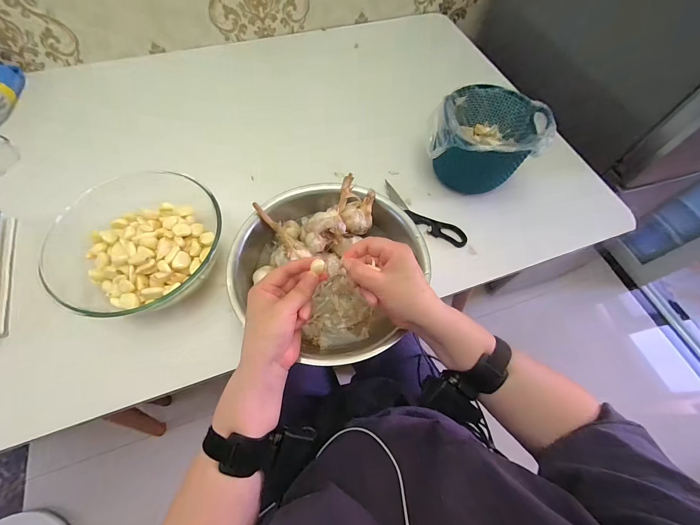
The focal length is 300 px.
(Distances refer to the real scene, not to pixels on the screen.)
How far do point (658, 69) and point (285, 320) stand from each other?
840mm

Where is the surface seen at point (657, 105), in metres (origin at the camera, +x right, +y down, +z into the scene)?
(0.592, -0.303, 0.582)

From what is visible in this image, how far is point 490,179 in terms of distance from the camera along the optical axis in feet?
1.695

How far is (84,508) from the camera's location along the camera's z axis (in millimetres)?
849

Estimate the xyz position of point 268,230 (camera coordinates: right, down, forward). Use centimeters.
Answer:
(-12.9, -5.1, 47.7)

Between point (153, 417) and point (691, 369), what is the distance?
1780 millimetres

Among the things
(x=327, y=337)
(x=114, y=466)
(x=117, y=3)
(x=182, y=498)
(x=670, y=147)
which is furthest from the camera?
(x=114, y=466)

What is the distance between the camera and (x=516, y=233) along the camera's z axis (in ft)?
2.474

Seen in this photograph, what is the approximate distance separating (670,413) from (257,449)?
1.651m

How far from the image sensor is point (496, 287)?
3.694 ft

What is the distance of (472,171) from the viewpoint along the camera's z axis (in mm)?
527

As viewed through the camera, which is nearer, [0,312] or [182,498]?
[182,498]

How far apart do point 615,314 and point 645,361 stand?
0.627ft

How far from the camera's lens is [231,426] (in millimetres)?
294

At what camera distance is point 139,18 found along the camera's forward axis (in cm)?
64.7

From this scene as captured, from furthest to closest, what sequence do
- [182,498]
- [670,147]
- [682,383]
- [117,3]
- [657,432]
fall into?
[657,432] > [682,383] > [117,3] > [670,147] > [182,498]

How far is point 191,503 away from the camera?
285 mm

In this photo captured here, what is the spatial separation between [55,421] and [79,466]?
0.685 meters

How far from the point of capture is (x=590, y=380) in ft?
4.786

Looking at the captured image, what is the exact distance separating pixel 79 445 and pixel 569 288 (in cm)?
192.6

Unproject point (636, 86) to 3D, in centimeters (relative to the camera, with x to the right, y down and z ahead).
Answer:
(59.4, -36.4, 62.5)

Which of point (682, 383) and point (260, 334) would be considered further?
point (682, 383)

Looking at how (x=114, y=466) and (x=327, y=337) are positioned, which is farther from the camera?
(x=114, y=466)
